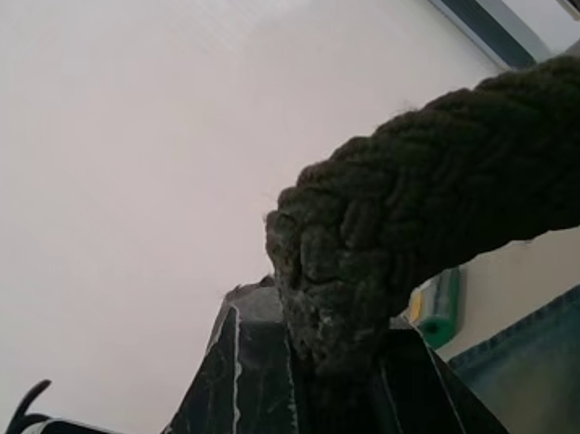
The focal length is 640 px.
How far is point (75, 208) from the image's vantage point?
1.037 m

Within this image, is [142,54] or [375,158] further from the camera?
[142,54]

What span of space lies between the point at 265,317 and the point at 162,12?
84.6 cm

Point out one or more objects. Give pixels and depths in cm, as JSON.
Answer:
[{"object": "olive woven strap", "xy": [527, 158], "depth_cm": 7.1}]

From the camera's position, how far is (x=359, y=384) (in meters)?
0.071

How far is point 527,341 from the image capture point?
420 mm

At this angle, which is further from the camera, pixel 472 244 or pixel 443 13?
pixel 443 13

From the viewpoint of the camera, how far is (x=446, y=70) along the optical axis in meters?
0.766

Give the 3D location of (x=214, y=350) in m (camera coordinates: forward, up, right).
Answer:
(0.072, -0.015, -0.009)

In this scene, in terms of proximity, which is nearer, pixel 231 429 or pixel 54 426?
pixel 231 429

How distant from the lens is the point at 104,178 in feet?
3.285

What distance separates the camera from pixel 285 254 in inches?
2.92

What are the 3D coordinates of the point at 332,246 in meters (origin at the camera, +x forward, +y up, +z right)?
(0.071, -0.003, 0.005)

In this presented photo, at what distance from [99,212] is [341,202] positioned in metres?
1.014

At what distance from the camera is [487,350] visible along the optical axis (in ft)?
1.483

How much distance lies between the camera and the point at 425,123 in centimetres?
7.3

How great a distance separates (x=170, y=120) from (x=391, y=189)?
2.915 feet
